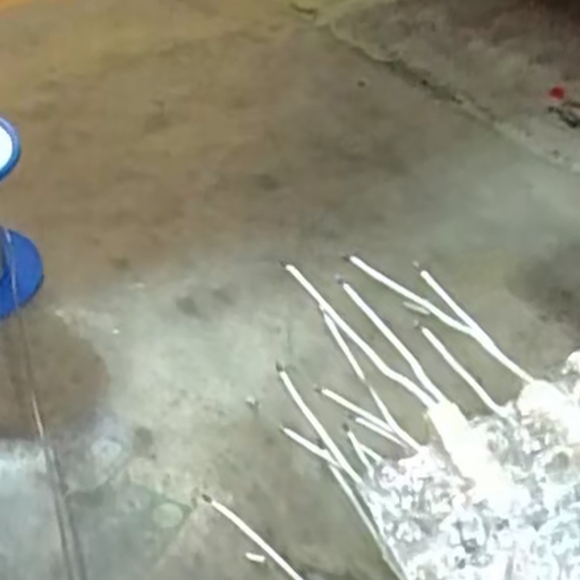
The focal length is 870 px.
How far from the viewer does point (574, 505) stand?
17.2 cm

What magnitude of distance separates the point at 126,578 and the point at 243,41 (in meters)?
0.390

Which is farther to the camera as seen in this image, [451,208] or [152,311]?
[451,208]

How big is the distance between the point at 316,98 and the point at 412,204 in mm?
114

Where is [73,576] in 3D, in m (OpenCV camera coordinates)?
(-0.068, 0.090, 0.266)

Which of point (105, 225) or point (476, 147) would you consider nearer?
point (105, 225)

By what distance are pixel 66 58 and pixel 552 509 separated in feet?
1.511

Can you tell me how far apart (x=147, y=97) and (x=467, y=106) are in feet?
0.588

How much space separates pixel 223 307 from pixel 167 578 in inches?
5.34

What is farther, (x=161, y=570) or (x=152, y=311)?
(x=152, y=311)

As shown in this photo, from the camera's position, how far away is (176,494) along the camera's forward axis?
0.291 m

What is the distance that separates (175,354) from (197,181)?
128mm

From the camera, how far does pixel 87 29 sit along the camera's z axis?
58.0 centimetres

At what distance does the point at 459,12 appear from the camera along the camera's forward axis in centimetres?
60.0

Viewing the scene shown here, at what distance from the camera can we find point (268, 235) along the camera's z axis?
0.407m

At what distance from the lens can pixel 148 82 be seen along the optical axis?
52.3 cm

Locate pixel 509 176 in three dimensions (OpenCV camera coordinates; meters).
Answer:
(0.111, -0.057, 0.454)

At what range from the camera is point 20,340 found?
345mm

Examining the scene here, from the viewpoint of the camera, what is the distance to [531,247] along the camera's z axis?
1.347ft

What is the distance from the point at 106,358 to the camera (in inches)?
13.42

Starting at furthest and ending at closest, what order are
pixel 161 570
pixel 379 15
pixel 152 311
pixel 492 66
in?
pixel 379 15
pixel 492 66
pixel 152 311
pixel 161 570

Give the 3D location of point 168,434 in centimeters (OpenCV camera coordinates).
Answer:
(-4.4, 5.2, 31.3)

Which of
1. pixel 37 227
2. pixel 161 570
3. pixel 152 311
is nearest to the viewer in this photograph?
pixel 161 570
